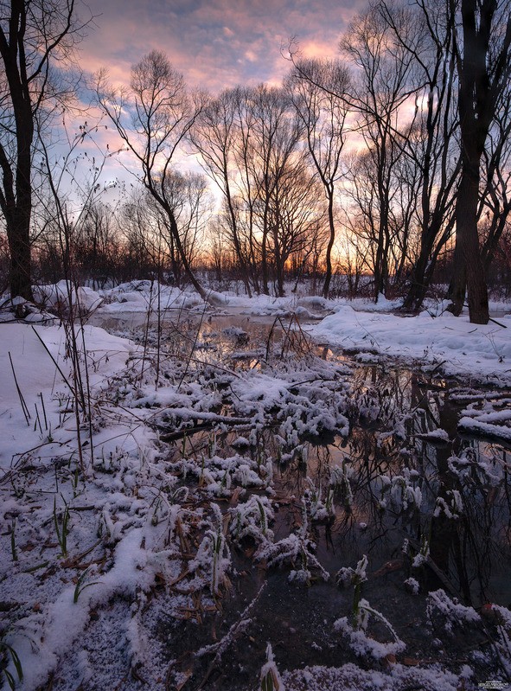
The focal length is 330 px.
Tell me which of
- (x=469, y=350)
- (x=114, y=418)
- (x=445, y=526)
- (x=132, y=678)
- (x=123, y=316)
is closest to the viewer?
(x=132, y=678)

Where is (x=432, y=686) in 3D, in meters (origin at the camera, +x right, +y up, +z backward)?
(0.64, -1.23, -1.20)

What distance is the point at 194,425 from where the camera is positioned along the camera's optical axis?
3541 mm

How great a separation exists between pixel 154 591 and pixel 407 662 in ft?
3.65

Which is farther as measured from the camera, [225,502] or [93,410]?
[93,410]

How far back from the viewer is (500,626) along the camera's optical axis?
1357mm

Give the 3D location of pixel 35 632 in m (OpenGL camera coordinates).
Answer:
(-0.84, -1.10, -1.28)

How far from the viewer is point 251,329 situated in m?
9.97

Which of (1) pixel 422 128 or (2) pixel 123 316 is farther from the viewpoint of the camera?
(1) pixel 422 128

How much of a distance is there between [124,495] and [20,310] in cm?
570

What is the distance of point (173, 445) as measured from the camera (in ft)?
10.2

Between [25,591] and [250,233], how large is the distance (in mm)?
23554

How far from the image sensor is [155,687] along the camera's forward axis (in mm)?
1194

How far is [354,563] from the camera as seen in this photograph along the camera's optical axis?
179cm

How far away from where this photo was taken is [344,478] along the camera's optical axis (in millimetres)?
2359

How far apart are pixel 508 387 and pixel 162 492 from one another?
16.0 feet

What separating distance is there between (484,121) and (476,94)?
2.01 ft

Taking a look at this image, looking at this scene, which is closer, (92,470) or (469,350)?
(92,470)

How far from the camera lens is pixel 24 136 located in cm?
646

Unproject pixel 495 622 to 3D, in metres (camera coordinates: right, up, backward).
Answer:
(1.02, -1.18, -1.42)

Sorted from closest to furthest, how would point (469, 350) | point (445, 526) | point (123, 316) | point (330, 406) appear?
point (445, 526) → point (330, 406) → point (469, 350) → point (123, 316)

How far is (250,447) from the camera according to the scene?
3.15 meters

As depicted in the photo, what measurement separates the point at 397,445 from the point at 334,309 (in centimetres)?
1282
